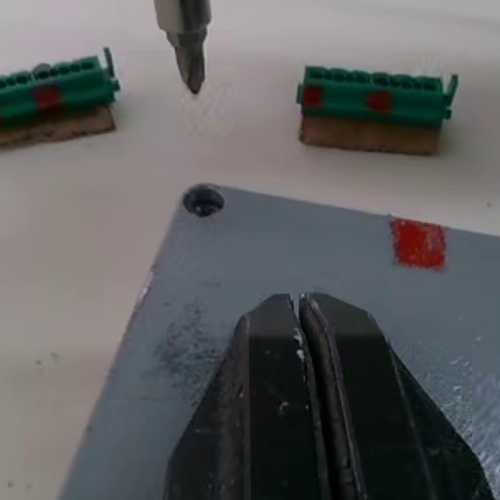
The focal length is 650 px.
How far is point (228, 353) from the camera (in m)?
0.09
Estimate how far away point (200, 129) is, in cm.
21.1
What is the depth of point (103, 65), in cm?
22.9
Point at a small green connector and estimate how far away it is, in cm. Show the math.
Pixel: (15, 98)
Opposite edges: (35, 68), (45, 114)
Apparent size = √((45 − 35)² + (114 − 68)²) = 47 px
Real size ≈ 1.5 cm
Depth = focal length × real size / apparent size = 650 × 1.5 / 47 = 20.7 cm
